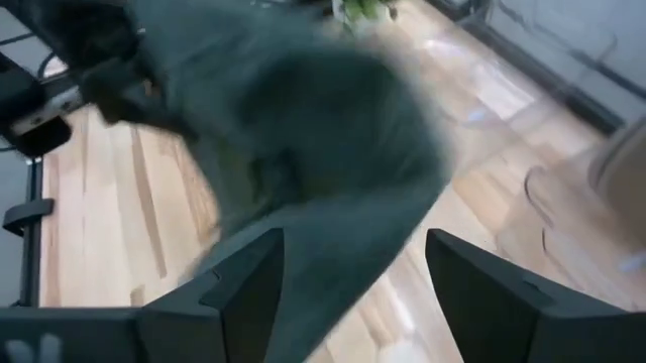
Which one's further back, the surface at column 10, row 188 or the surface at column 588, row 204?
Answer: surface at column 10, row 188
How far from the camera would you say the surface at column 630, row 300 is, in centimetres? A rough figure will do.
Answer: 32
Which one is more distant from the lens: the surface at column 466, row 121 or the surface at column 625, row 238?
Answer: surface at column 466, row 121
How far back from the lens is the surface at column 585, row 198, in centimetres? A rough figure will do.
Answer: 39
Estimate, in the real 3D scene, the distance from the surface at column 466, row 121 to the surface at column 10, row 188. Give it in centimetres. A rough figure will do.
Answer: 66
